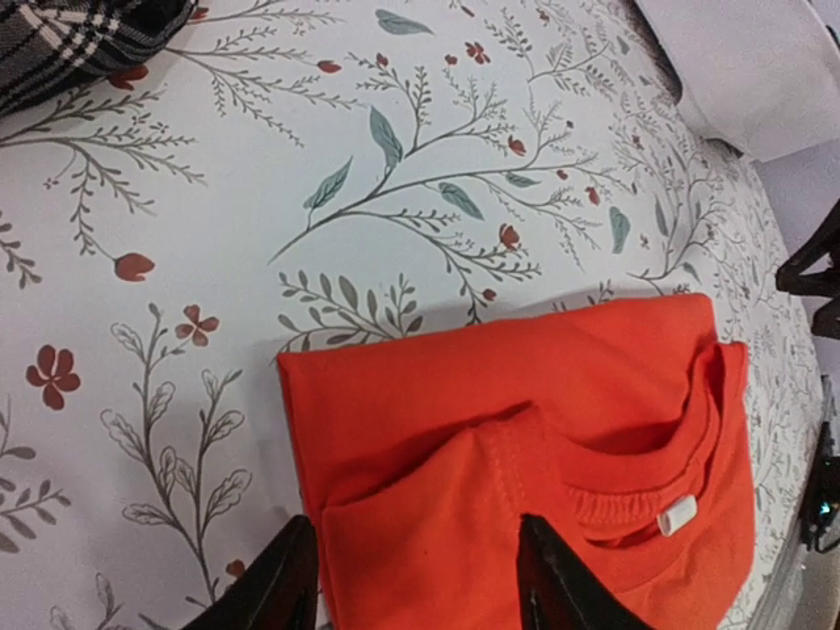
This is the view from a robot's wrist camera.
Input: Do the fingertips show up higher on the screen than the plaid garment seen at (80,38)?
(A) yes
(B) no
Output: (B)
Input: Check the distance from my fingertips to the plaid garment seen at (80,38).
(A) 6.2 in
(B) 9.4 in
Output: (A)
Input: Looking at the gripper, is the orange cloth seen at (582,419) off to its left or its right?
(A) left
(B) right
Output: (B)
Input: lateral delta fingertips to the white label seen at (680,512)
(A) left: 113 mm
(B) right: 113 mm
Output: (B)
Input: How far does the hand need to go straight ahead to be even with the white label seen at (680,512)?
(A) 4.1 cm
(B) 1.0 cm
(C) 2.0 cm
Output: (A)
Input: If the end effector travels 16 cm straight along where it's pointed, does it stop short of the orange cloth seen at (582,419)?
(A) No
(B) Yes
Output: (A)
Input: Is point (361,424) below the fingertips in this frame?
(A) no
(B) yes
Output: (A)
